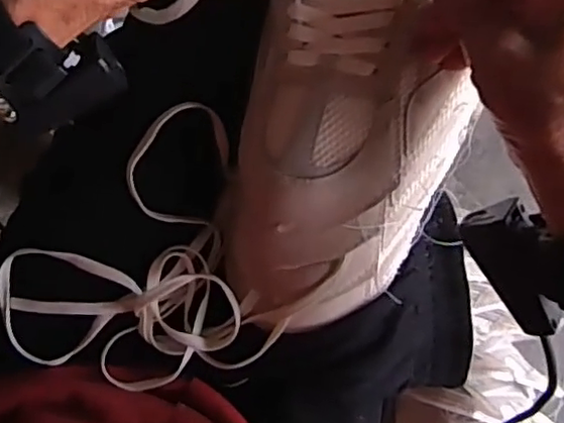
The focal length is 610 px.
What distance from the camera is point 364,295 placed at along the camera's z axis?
1.428 ft

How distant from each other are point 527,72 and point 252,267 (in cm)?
19.0

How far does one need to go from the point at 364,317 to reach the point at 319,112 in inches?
6.35

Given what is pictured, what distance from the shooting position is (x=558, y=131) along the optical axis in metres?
0.310

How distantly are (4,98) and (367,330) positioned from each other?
0.290 m

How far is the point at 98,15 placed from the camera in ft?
0.927

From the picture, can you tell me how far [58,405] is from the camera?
0.383m

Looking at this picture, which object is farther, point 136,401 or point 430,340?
point 430,340

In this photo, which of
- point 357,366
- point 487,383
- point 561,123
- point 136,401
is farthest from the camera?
point 487,383

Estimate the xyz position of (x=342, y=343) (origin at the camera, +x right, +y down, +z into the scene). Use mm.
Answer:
(40, 94, 444)

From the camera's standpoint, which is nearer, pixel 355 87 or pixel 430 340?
pixel 355 87

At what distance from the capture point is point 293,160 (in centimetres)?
35.6

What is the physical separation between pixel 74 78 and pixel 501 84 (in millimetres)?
213

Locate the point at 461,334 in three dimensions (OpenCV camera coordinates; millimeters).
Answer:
(128, 92, 484)

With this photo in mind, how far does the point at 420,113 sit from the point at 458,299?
0.170 meters

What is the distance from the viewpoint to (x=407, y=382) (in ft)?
1.523

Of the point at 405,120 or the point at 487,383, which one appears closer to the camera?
the point at 405,120

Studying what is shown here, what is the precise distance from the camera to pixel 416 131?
38.2 cm

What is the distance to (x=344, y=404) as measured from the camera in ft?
1.435

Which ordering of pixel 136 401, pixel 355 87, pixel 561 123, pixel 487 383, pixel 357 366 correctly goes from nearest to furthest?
pixel 561 123, pixel 355 87, pixel 136 401, pixel 357 366, pixel 487 383

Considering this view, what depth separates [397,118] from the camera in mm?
373

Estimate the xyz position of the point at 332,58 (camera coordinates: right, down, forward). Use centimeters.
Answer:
(2.6, -8.7, 36.3)

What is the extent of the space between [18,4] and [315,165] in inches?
7.01
